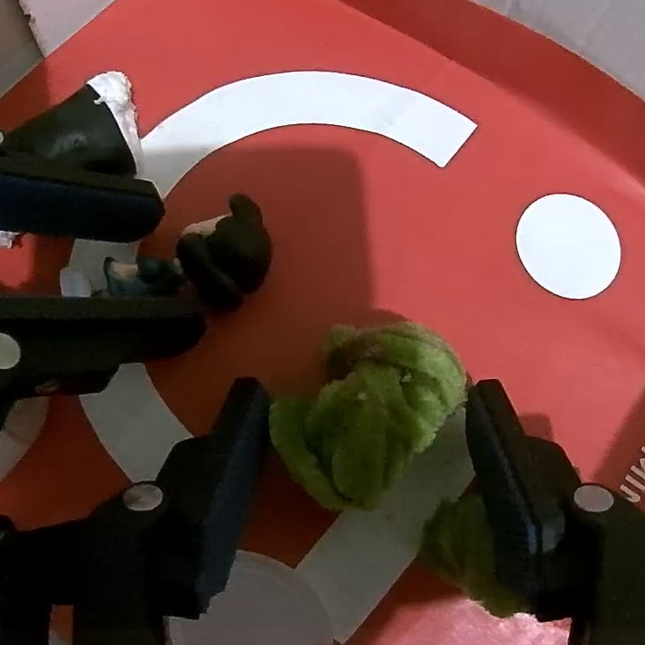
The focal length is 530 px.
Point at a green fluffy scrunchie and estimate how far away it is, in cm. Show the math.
Pixel: (394, 387)
Edge pixels: (302, 485), (426, 329)
Size in pixels = sqrt((426 - 302)^2 + (485 - 329)^2) = 199 px
True size: about 4.2 cm
Distance = focal length * true size / size in pixels = 530 * 4.2 / 199 = 11.2 cm
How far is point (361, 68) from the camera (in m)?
0.16
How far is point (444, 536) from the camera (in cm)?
10.9
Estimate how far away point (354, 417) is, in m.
0.10
